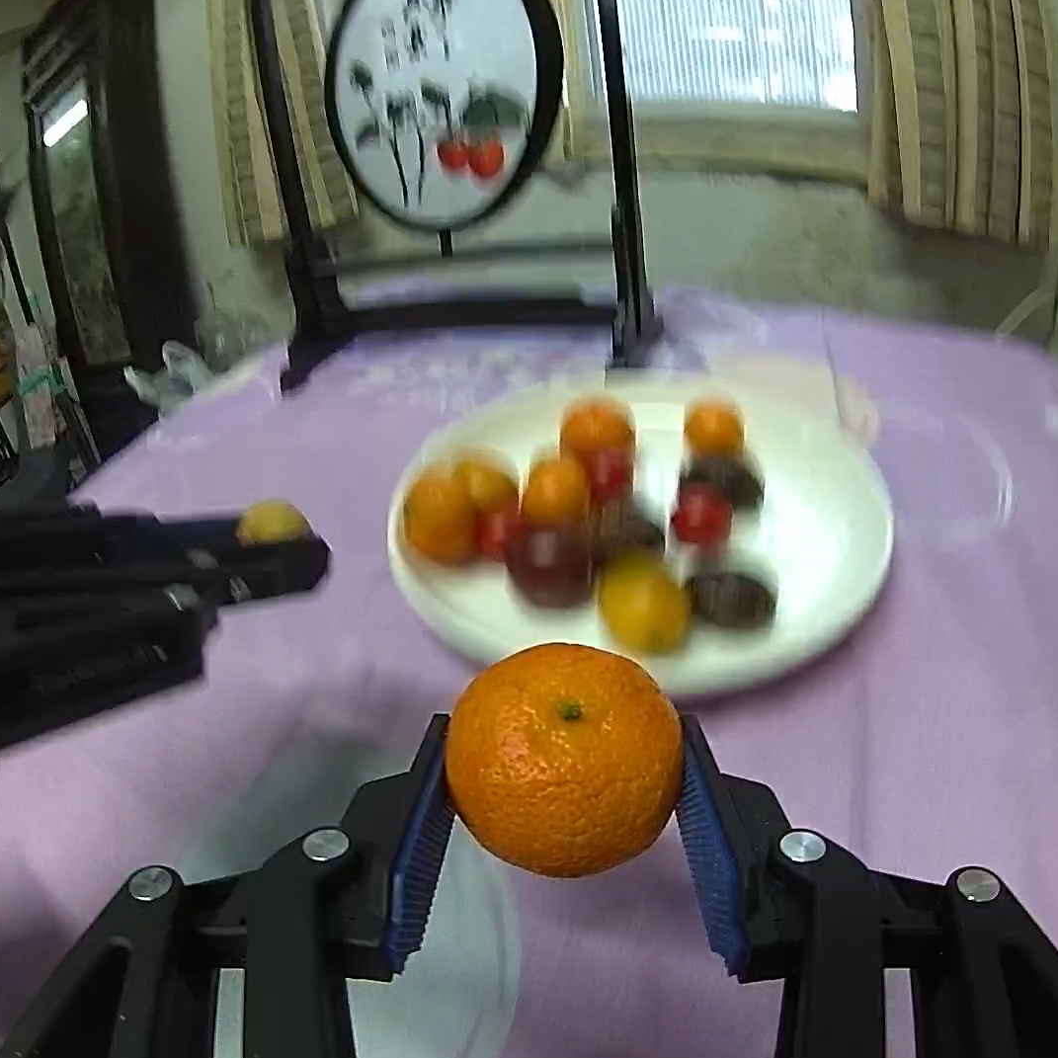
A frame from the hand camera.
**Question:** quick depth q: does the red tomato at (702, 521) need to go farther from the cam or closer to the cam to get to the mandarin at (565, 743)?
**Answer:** Closer

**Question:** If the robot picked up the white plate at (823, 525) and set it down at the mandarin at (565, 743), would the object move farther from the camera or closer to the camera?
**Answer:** Closer

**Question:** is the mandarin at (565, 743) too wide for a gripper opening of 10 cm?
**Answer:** No

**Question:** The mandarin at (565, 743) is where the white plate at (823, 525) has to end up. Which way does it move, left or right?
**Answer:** Left

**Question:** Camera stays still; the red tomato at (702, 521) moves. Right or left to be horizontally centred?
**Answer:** Left

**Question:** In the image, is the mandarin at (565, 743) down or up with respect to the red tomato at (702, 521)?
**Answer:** Down

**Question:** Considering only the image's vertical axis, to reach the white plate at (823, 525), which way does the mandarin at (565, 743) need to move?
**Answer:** Up

